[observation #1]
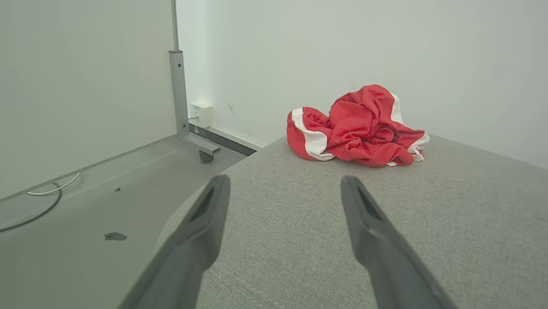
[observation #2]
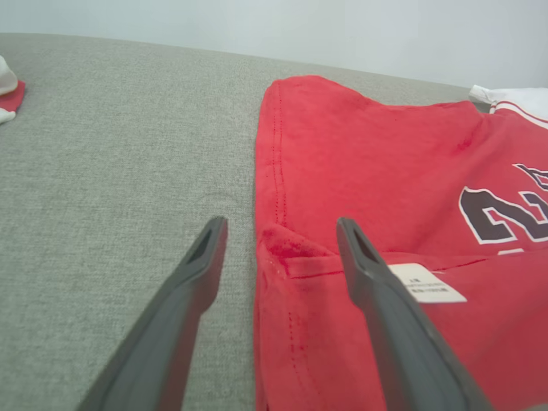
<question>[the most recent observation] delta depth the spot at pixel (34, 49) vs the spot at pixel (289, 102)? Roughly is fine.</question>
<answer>4 cm</answer>
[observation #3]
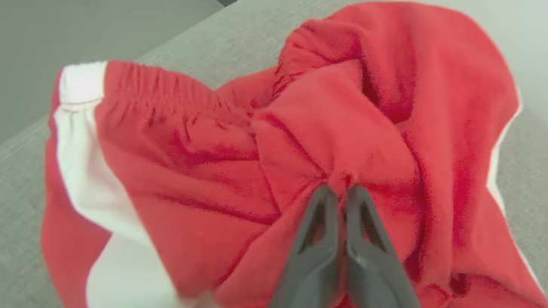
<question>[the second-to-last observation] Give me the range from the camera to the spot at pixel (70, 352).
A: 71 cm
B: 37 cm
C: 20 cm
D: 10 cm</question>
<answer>D: 10 cm</answer>
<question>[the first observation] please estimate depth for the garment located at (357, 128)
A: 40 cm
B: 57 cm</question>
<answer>A: 40 cm</answer>
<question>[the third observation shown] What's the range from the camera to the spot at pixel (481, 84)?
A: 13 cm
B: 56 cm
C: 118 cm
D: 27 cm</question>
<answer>A: 13 cm</answer>
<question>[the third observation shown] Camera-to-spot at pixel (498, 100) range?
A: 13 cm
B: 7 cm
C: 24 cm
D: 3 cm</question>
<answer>A: 13 cm</answer>
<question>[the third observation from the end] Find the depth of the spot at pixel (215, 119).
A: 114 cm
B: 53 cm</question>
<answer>A: 114 cm</answer>
